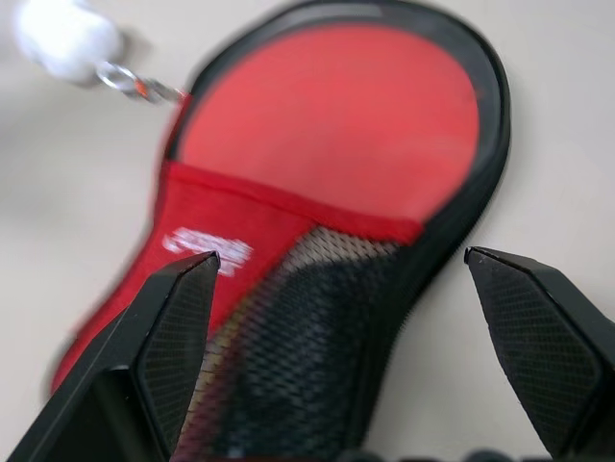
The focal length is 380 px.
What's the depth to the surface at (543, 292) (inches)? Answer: ~2.8 inches
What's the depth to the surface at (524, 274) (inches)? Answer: ~3.1 inches
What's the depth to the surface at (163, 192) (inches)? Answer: ~7.7 inches
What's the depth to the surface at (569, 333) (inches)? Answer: ~2.5 inches
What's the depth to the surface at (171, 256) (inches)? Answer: ~6.8 inches
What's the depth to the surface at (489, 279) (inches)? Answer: ~3.7 inches
